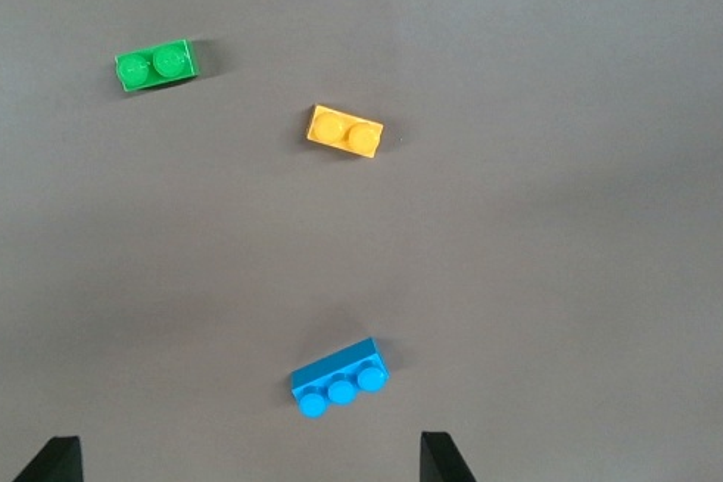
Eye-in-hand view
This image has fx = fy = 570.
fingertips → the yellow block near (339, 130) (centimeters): 37
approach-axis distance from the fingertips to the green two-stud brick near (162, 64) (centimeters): 32
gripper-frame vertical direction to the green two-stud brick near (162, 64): up
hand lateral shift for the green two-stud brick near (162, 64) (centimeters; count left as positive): +10
